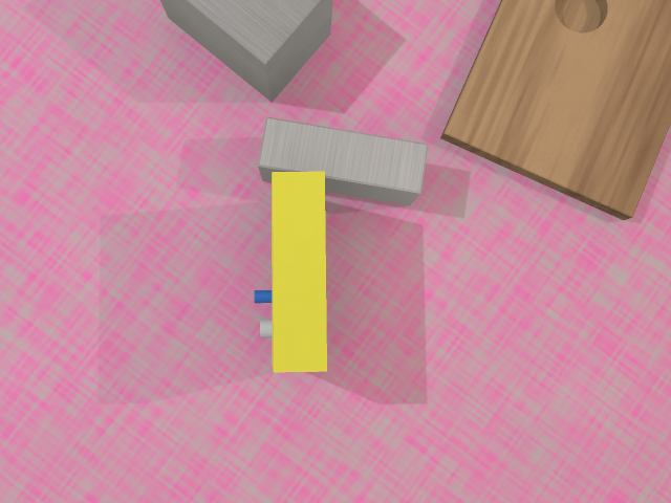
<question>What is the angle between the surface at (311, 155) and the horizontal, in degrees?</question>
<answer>~0 degrees.</answer>
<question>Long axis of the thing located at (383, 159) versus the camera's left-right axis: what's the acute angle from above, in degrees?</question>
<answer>~9 degrees.</answer>
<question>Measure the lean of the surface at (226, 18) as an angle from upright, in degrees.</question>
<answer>~90 degrees.</answer>
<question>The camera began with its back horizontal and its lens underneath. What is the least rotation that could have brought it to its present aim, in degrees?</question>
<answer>~5 degrees.</answer>
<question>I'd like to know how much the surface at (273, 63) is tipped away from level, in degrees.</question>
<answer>~89 degrees.</answer>
